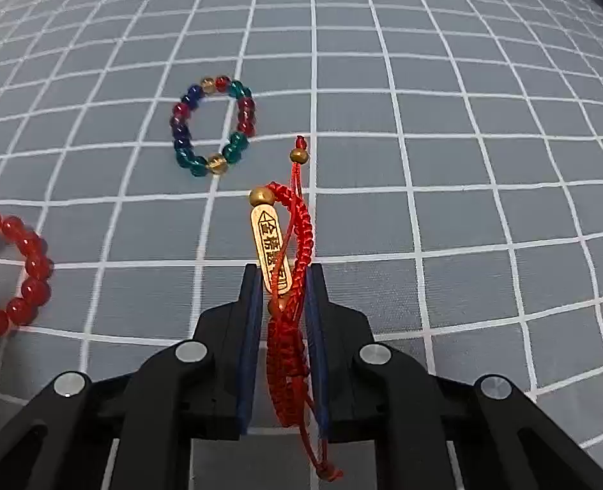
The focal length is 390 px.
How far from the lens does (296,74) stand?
0.761 feet

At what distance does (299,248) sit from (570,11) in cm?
42.5

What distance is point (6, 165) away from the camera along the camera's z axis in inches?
7.69

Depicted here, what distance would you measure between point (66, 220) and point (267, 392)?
133 millimetres

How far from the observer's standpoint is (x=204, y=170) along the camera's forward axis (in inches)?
7.65

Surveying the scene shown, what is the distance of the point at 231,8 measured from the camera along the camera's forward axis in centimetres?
27.1

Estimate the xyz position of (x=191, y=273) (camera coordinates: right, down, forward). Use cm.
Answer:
(-4.8, 1.4, 17.1)

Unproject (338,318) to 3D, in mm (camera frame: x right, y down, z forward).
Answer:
(9, 18, 92)

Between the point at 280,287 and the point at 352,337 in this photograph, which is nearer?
the point at 352,337

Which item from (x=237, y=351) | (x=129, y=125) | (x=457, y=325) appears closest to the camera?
(x=237, y=351)

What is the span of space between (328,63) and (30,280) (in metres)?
0.22

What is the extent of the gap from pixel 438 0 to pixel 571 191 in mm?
208

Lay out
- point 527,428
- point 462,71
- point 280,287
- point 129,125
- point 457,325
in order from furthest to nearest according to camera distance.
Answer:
point 462,71 > point 129,125 > point 457,325 > point 280,287 > point 527,428

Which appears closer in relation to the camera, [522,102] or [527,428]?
[527,428]

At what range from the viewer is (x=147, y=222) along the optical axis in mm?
182

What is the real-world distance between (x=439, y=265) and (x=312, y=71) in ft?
0.48

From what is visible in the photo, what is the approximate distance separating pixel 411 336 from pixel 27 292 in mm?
179

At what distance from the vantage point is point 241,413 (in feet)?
0.22

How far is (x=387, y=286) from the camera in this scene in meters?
0.17

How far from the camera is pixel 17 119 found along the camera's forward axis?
0.700 ft

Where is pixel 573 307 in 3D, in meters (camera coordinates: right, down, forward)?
(0.136, 0.037, 0.162)

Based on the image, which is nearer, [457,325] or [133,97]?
[457,325]

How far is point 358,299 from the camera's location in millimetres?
168
